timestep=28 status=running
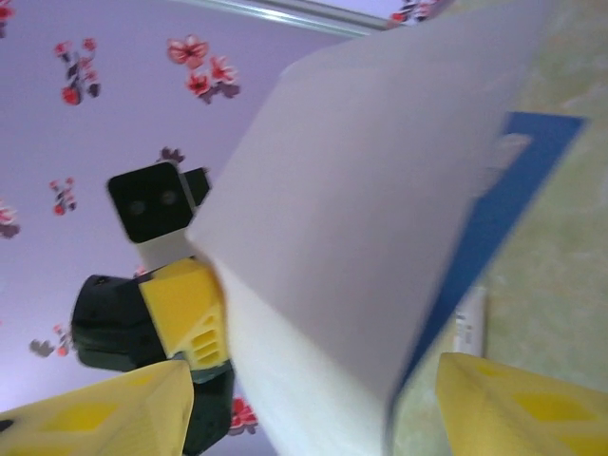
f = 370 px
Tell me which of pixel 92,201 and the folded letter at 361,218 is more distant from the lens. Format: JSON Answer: {"value": "pixel 92,201"}
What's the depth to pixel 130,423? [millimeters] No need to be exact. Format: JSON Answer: {"value_mm": 64}
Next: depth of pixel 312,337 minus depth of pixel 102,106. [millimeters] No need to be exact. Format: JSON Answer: {"value_mm": -556}
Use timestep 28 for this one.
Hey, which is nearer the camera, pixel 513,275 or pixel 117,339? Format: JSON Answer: {"value": "pixel 117,339"}
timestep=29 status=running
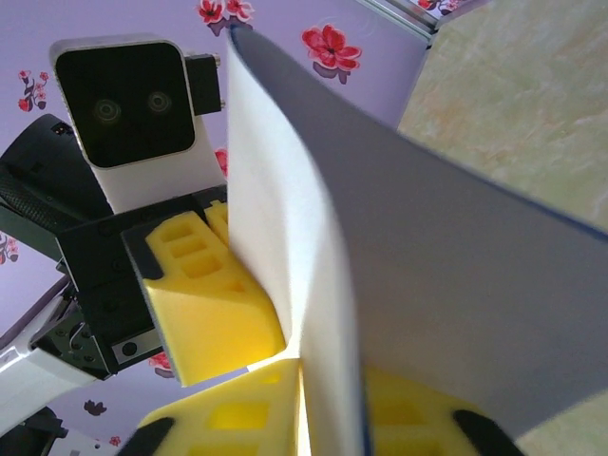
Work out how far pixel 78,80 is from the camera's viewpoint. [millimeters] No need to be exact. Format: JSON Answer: {"value_mm": 125}
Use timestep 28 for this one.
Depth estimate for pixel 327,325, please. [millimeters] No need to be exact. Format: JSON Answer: {"value_mm": 87}
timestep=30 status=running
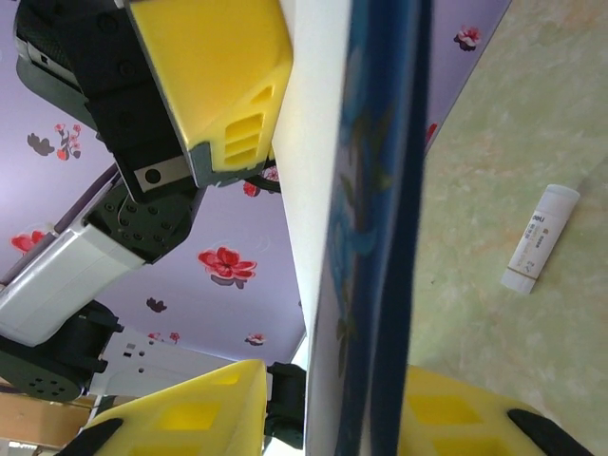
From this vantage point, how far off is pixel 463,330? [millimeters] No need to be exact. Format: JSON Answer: {"value_mm": 389}
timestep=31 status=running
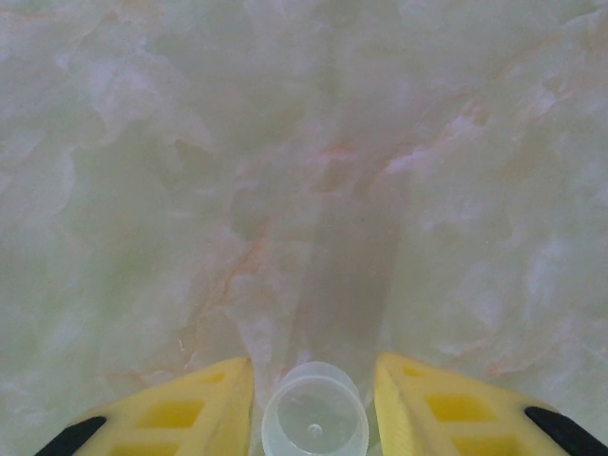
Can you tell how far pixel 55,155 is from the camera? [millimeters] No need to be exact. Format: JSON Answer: {"value_mm": 133}
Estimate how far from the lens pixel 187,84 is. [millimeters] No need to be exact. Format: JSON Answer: {"value_mm": 137}
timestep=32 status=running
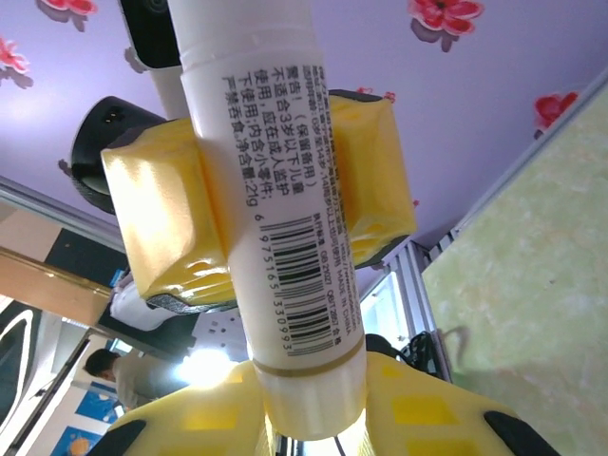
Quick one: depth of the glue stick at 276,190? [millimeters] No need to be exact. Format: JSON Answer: {"value_mm": 58}
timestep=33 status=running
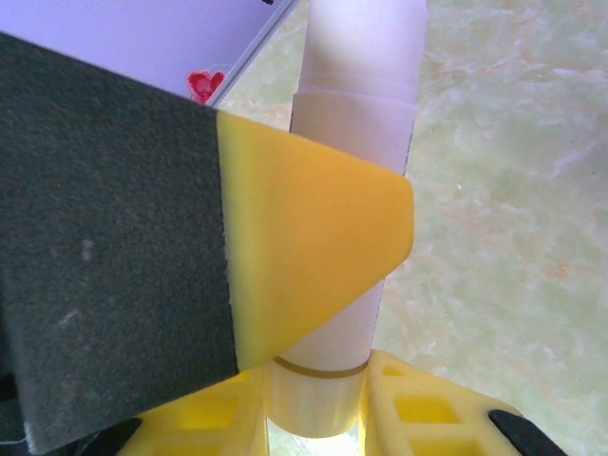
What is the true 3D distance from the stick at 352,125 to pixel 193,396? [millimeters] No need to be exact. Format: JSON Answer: {"value_mm": 60}
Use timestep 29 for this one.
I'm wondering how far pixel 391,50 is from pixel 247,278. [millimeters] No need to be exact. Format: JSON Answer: {"value_mm": 727}
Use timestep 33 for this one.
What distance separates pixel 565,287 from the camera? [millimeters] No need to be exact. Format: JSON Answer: {"value_mm": 263}
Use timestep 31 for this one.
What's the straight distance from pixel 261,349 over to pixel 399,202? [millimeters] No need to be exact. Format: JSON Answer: {"value_mm": 64}
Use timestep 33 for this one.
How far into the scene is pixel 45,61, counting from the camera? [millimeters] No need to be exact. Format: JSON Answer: {"value_mm": 39}
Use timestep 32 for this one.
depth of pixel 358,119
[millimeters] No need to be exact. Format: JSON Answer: {"value_mm": 69}
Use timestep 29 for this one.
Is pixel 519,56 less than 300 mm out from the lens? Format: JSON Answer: {"value": false}
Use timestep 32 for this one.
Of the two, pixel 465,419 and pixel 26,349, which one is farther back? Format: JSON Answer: {"value": "pixel 26,349"}
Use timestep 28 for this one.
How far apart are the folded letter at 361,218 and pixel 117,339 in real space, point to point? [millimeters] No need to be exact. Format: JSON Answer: {"value_mm": 244}
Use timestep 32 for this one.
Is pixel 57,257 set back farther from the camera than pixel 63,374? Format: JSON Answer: {"value": false}
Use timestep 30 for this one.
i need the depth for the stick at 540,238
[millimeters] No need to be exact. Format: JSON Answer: {"value_mm": 315}
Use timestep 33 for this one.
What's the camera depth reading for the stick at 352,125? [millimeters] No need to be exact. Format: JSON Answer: {"value_mm": 67}
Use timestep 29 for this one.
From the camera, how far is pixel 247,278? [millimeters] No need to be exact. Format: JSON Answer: {"value_mm": 103}
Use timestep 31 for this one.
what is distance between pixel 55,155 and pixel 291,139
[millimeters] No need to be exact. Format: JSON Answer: {"value_mm": 86}
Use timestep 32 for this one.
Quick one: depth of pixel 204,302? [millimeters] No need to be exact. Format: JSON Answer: {"value_mm": 93}
